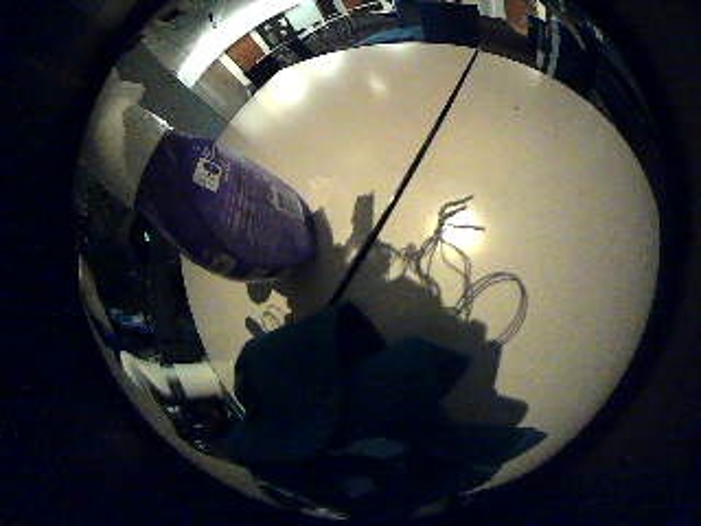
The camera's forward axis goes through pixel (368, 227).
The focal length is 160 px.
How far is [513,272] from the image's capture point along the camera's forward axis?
0.108m

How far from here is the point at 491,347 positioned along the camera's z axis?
0.092 m

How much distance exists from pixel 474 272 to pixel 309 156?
229 mm

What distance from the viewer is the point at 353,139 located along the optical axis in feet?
0.619

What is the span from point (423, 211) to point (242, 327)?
0.889ft

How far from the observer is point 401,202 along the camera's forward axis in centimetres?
14.8

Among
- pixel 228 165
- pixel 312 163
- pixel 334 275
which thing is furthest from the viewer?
pixel 312 163

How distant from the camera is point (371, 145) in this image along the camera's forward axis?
176 mm

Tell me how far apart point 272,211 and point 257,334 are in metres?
0.163

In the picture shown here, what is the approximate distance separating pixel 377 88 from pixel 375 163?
0.162 m

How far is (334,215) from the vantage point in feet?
0.526

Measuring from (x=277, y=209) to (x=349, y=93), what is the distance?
0.250m

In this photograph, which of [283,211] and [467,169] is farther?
[467,169]

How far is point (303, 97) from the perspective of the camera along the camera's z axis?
29.7 centimetres

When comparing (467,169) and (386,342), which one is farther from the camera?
(467,169)

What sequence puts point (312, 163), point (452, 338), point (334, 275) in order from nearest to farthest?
point (452, 338) → point (334, 275) → point (312, 163)

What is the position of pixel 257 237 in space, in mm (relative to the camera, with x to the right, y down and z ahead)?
(-73, 11, 90)

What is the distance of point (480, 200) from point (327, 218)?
14.8cm

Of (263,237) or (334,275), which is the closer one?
(263,237)

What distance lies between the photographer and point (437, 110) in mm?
169

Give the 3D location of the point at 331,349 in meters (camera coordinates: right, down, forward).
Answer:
(-0.026, 0.082, 0.086)

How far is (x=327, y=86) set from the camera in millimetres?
280

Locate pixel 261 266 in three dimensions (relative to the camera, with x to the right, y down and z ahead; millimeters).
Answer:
(-75, 30, 95)
